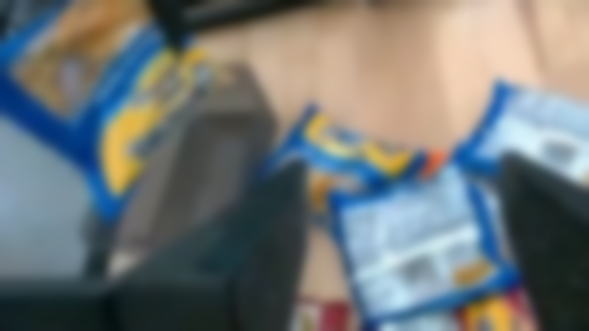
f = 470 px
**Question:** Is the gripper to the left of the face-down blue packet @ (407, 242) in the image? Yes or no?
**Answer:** yes

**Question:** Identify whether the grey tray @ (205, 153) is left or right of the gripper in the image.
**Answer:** left

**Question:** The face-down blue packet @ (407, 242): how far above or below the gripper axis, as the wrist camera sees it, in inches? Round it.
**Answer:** down: 7 inches

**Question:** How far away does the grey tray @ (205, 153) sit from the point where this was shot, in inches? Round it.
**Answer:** 19 inches

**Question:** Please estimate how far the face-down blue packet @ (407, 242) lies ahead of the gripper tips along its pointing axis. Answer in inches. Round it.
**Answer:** 8 inches

